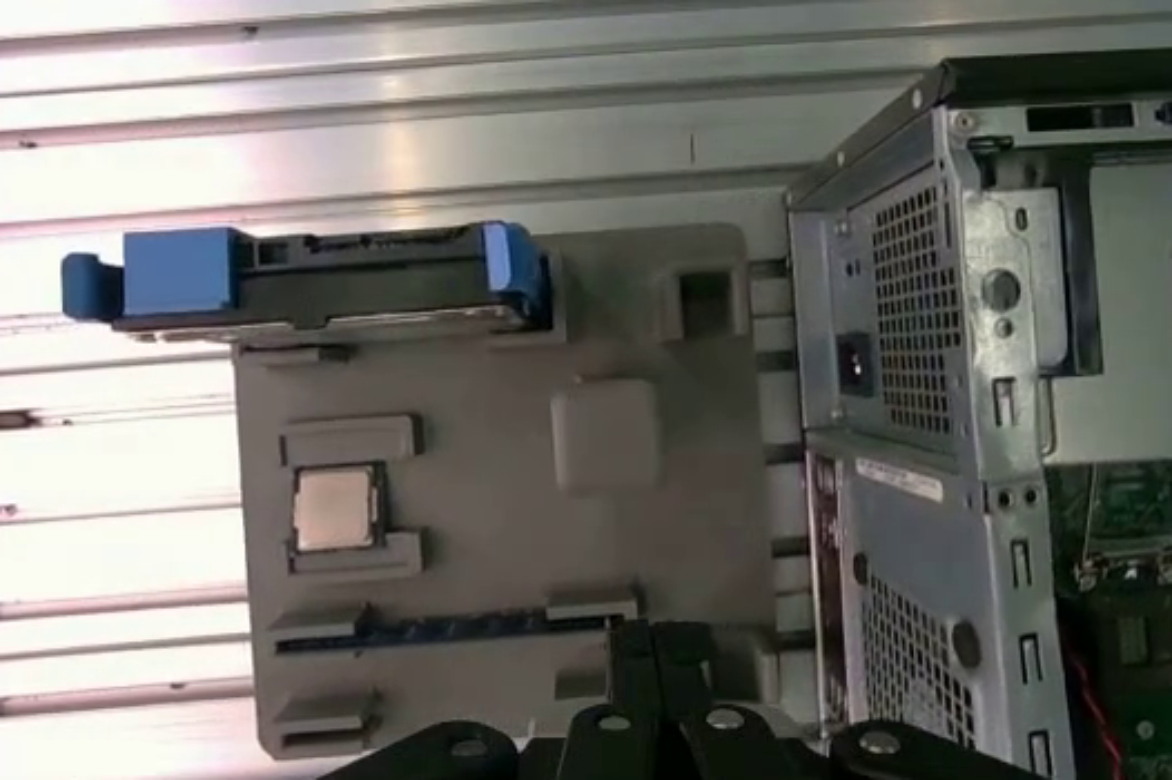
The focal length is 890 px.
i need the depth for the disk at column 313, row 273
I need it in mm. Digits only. 223
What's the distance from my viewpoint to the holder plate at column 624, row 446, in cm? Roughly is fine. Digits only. 23
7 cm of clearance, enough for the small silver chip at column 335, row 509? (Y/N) Y
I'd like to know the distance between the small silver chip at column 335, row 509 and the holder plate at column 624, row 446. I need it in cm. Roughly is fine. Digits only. 17
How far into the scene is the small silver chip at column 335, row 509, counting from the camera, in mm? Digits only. 356
